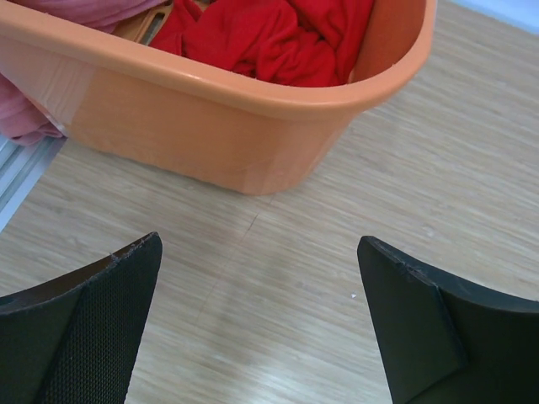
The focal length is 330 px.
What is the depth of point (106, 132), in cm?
22.0
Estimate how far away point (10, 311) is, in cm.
6.4
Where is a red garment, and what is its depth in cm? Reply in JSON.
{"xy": [289, 42], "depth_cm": 26.8}
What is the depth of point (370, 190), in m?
0.310
